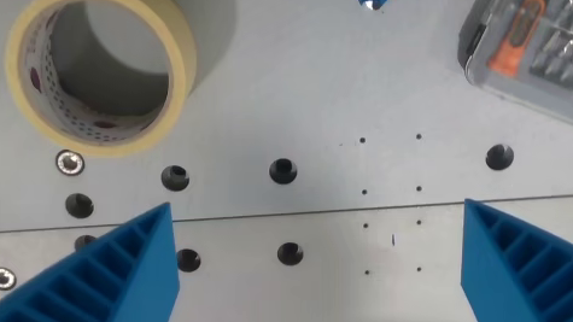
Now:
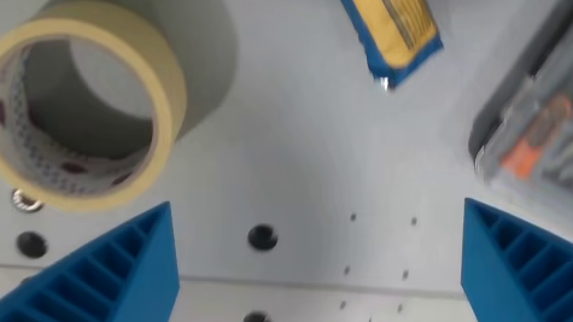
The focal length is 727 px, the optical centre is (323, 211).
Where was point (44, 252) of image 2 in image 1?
[90, 213]
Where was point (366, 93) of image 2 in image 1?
[355, 20]
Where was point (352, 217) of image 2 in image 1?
[361, 140]
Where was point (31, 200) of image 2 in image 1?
[75, 162]
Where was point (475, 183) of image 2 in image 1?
[468, 89]
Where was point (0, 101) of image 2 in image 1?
[33, 69]
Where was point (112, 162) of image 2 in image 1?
[139, 117]
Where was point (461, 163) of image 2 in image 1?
[453, 74]
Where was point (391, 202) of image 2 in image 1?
[395, 121]
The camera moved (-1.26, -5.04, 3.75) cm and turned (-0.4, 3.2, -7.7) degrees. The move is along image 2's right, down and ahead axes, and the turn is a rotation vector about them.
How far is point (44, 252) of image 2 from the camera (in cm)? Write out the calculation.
In image 1: (90, 213)
Lens distortion: small
Corrected for the turn = (90, 213) rotated by (0.4, -3.2, 7.7) degrees = (47, 173)
Shift in y = 173 - 252 = -79 px
Pixels from centre = 173 - 211 = -38 px
Depth = (focal length × move down - pixels from centre × move ahead) / shift = (727 × (-5.04) - (-38) × 3.75) / (-79) = (-3664.08 - (-142.5)) / (-79) = -3521.58 / (-79) = 44.6 cm
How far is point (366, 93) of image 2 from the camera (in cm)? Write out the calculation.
In image 1: (355, 20)
Lens distortion: small
Corrected for the turn = (355, 20) rotated by (0.4, -3.2, 7.7) degrees = (340, 18)
Shift in y = 18 - 93 = -75 px
Pixels from centre = 18 - 211 = -193 px
Depth = (focal length × move down - pixels from centre × move ahead) / shift = (727 × (-5.04) - (-193) × 3.75) / (-75) = (-3664.08 - (-723.75)) / (-75) = -2940.33 / (-75) = 39.2 cm
